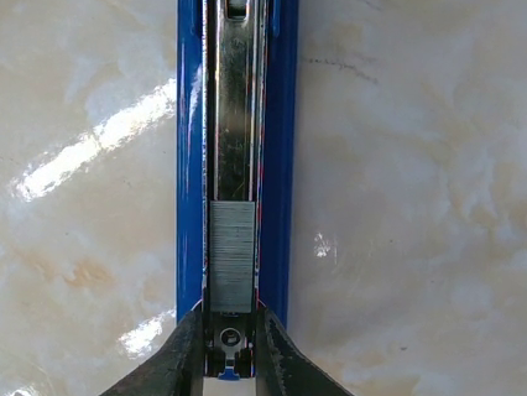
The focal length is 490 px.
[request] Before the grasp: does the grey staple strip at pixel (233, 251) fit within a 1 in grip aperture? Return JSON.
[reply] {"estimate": true}
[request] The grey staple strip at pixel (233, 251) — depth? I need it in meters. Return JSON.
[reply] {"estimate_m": 0.135}
